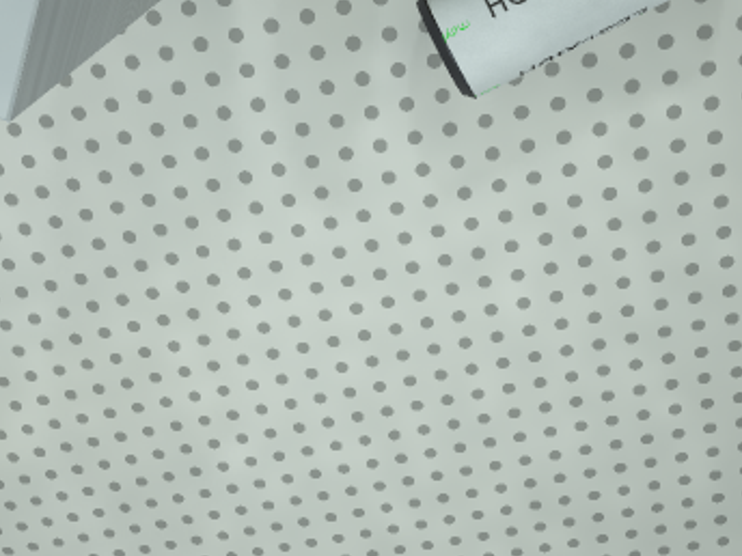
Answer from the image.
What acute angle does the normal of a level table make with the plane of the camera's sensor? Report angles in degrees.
61 deg
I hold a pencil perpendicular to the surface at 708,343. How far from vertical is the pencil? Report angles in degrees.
0 deg
